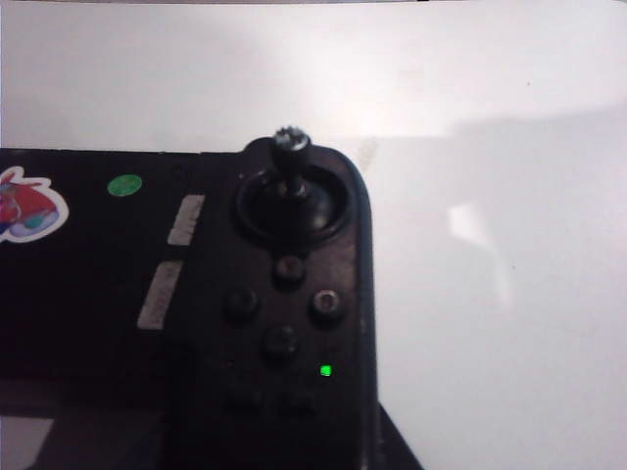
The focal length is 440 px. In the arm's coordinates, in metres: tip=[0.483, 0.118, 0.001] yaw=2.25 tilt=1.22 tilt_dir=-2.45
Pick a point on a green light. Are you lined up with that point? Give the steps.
Green light: at (325, 371)
Going straight down, the gripper lands at: (277, 406)
Offset right in the image ≈ 0.011 m
Offset up in the image ≈ 0.003 m
Image right, in the arm's axes = (cos(yaw), sin(yaw)) = (cos(2.25), sin(2.25)) = (-0.628, 0.778)
Image up, in the arm's axes = (-sin(yaw), cos(yaw)) = (-0.778, -0.628)
Move = offset right × image right + offset up × image up = 0.011 × (-0.628, 0.778) + 0.003 × (-0.778, -0.628) = (-0.009, 0.007) m
Goal = tip + move = (0.483, 0.118) + (-0.009, 0.007) = (0.474, 0.125) m
Length of the move = √((-0.009)² + 0.007²) = 0.011 m
Lined up (within 0.02 m)? 0.011 < 0.02, so yes
